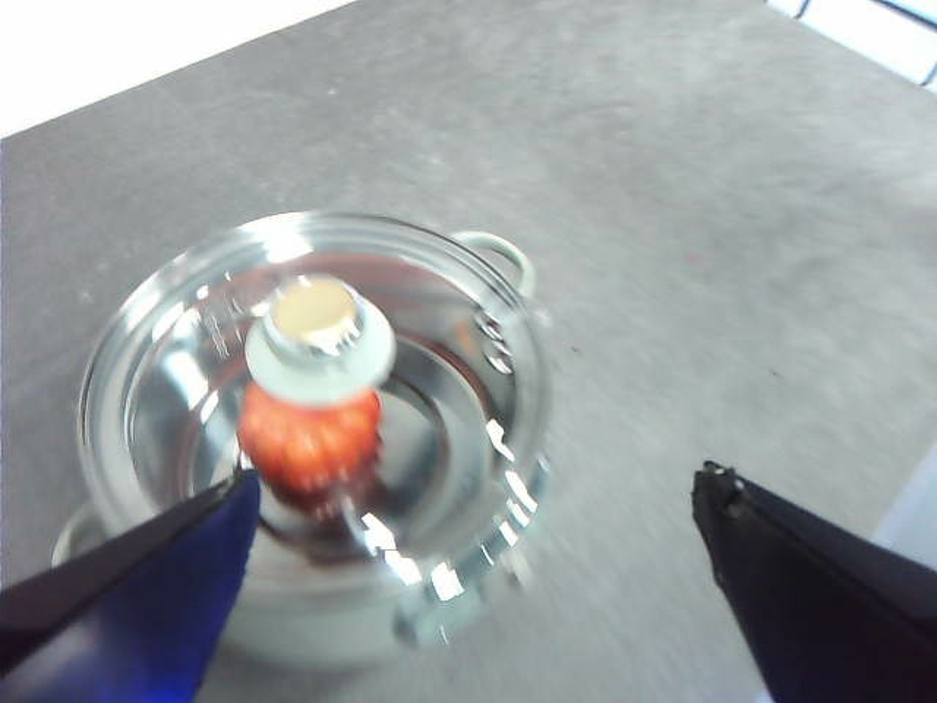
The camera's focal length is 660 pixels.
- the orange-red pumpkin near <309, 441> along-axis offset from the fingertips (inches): 8.7
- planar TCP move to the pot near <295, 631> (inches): left: 3.7, down: 7.0
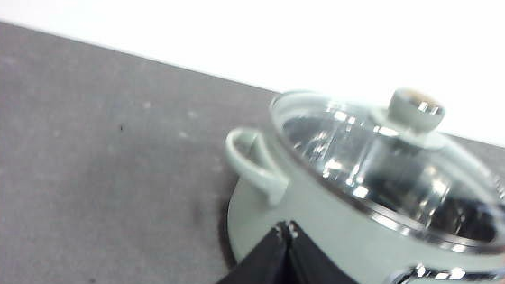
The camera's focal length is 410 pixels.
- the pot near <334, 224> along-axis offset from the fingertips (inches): 5.1
